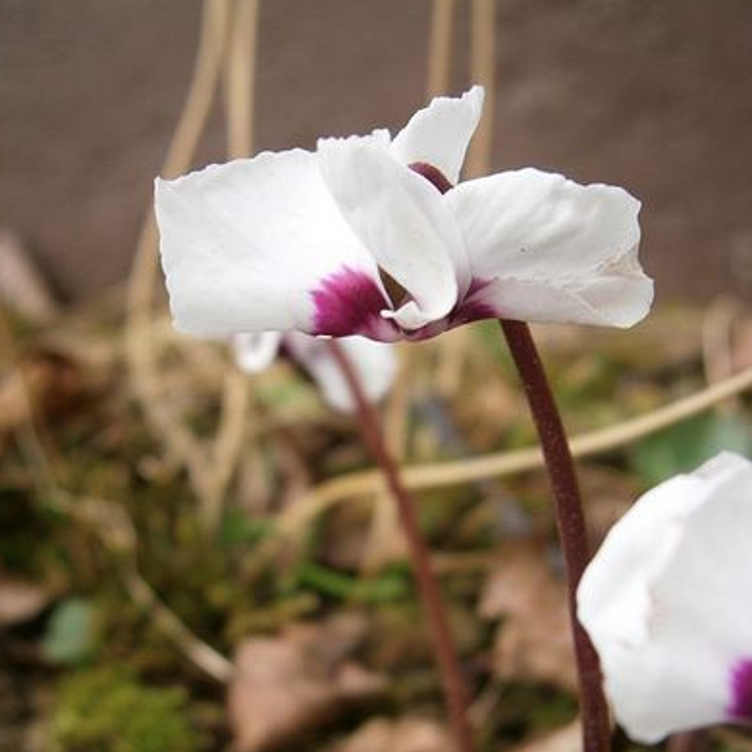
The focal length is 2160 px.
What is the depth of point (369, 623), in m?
0.223
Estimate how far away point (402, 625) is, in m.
0.222
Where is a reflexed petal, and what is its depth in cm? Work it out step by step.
Location: (251, 243)
Opposite edges: (166, 272), (340, 214)
Size in the image = sqrt((340 - 166)^2 + (272 - 214)^2) = 183 px
Real size ≈ 1.1 cm
Depth = focal length * real size / size in the image = 2160 * 1.1 / 183 = 13.0 cm
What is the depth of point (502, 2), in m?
0.263
